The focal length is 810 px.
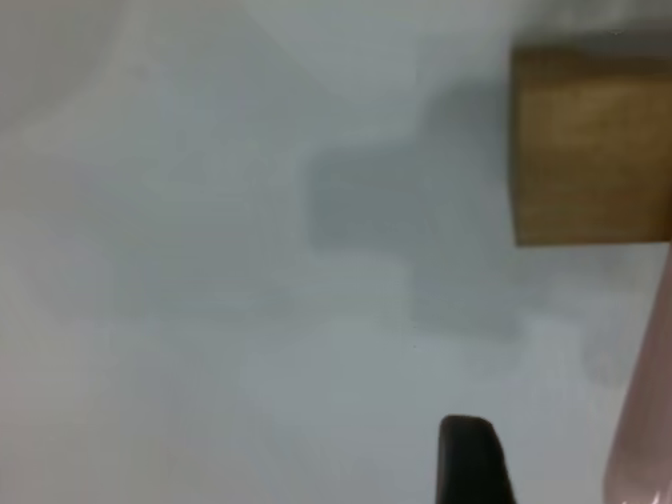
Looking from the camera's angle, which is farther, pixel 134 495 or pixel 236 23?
pixel 134 495

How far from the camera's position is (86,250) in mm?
208

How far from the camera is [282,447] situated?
22.5cm

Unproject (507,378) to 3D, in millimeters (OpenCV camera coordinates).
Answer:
(43, 32, 206)

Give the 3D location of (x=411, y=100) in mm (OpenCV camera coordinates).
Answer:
(17, -34, 180)

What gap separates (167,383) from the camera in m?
0.221

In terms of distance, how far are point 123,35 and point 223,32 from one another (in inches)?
0.92

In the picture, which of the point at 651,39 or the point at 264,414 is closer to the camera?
the point at 651,39

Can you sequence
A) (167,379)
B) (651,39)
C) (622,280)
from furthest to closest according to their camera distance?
(167,379)
(622,280)
(651,39)

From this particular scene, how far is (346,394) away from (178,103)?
0.283ft

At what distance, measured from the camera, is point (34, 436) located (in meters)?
0.236

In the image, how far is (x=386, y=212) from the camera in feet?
0.630

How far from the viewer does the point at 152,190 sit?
198 mm

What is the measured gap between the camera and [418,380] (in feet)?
0.688

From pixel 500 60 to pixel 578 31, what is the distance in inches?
0.64

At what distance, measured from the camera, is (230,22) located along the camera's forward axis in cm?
17.9

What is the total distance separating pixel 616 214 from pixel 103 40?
0.117 metres

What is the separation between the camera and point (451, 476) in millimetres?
103

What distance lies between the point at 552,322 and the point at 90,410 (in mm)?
129

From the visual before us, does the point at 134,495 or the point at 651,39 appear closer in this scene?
the point at 651,39

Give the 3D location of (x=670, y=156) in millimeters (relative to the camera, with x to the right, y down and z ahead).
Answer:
(60, -17, 148)

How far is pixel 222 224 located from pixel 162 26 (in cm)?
4.8

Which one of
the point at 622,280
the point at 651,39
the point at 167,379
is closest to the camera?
the point at 651,39
